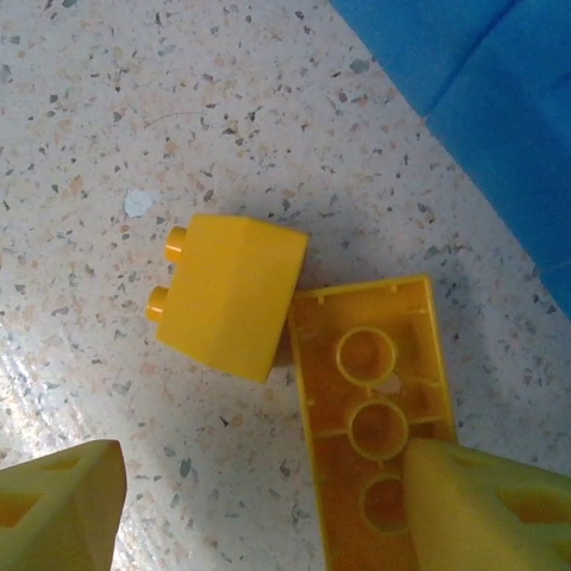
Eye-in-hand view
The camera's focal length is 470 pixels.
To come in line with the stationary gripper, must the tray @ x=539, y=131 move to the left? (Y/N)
Y
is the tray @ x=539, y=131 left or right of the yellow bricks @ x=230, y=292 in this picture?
right
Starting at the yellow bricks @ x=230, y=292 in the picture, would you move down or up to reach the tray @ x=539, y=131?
up
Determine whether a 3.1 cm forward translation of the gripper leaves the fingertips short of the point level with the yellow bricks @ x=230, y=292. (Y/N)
N
